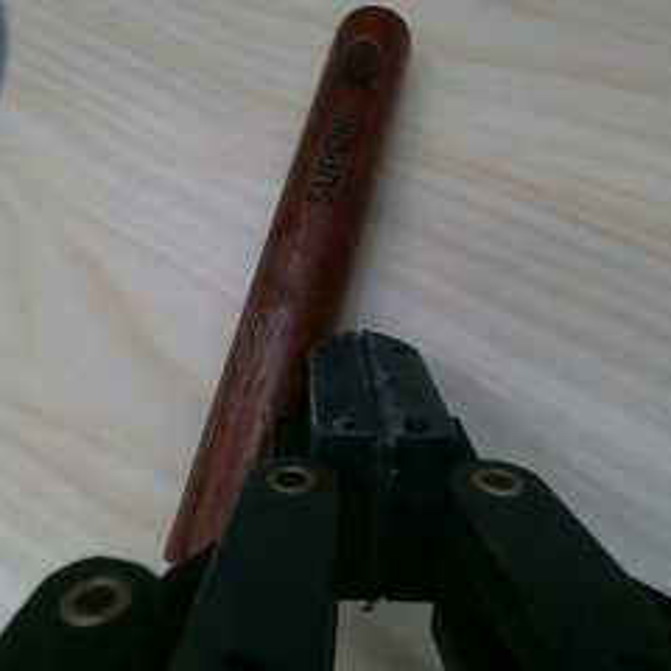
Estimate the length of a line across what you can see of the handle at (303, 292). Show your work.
Real size ~ 1.4 cm
Opposite edges: (256, 277), (338, 304)
Size in pixels = sqrt((338 - 256)**2 + (304 - 277)**2) = 86 px
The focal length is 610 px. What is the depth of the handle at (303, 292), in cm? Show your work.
Distance from the camera = focal length * real size / size in pixels = 610 * 1.4 / 86 = 9.9 cm
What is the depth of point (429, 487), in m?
0.07
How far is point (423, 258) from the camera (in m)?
0.13
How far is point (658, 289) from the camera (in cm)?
12.4
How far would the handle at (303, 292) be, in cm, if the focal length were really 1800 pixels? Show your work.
Distance from the camera = focal length * real size / size in pixels = 1800 * 1.4 / 86 = 29.3 cm
